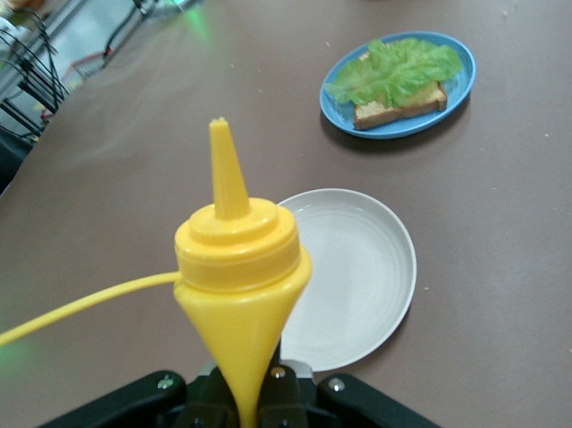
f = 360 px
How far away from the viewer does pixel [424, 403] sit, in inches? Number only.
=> 11.3
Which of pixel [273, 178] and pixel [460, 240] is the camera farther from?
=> pixel [273, 178]
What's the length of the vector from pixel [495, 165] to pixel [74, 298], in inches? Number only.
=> 22.1
